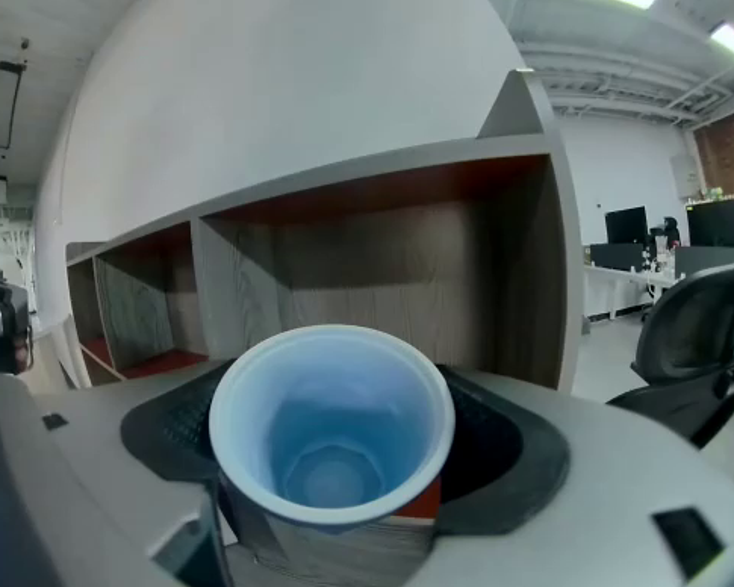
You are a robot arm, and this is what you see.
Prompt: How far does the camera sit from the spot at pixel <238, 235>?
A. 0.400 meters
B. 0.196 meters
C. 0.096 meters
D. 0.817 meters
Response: B

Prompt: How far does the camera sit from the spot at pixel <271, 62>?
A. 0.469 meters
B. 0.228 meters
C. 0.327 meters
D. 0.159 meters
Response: B

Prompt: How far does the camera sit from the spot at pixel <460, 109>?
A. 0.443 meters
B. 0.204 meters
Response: B

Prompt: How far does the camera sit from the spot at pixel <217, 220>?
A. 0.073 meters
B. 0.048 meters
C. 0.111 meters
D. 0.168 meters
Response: D

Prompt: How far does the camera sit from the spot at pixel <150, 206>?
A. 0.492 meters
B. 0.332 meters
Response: B

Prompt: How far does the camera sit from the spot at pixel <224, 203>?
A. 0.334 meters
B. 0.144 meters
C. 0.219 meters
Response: B

